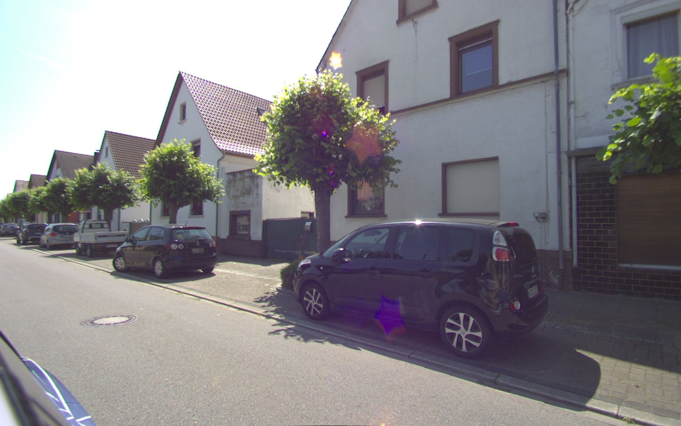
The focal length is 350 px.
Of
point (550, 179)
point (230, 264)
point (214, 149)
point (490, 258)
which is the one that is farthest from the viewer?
point (214, 149)

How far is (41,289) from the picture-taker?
27.0ft

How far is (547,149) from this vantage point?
8418mm

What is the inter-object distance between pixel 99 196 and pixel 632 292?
2378 cm

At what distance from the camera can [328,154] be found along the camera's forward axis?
8456 millimetres

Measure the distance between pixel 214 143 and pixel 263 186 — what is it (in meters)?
4.83

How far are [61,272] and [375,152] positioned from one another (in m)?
10.9

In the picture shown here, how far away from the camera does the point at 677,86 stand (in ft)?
14.0

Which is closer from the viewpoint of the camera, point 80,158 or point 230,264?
point 230,264

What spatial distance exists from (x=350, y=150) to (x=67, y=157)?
50284 mm

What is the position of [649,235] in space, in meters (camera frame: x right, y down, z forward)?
(6.51, 0.48, 7.33)

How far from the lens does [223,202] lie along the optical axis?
713 inches

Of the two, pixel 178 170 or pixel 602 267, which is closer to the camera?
pixel 602 267

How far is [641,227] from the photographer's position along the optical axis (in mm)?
7401

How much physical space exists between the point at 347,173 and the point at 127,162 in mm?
27991

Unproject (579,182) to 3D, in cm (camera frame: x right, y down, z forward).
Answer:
(550, -64, 798)

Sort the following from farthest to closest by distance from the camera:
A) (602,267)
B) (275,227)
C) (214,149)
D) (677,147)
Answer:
1. (214,149)
2. (275,227)
3. (602,267)
4. (677,147)

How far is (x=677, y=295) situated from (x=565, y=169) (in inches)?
123

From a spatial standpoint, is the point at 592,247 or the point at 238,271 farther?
the point at 238,271

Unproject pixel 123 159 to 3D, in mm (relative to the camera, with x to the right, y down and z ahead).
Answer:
(-18001, -4316, 30106)

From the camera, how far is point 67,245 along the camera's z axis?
72.9 feet

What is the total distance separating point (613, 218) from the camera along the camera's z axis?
7.61 meters

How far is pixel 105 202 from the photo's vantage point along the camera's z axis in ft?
65.3
